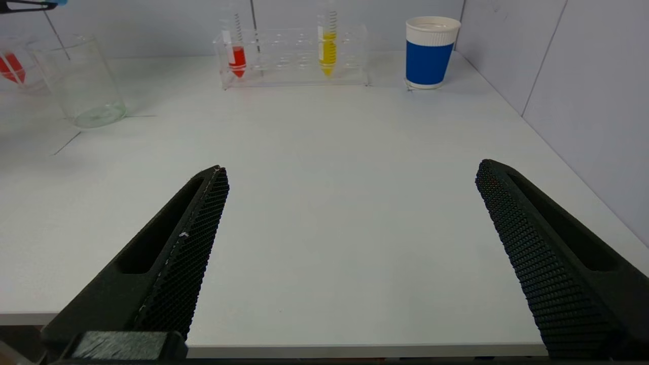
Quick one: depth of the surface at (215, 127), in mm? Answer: 435 mm.
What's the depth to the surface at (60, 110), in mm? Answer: 489 mm.
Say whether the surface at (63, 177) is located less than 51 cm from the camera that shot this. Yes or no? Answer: Yes.
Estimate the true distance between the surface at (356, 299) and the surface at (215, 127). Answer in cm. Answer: 30.6 cm.
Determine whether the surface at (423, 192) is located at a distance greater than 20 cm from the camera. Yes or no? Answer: Yes.
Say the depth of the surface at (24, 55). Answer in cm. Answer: 55.2 cm.
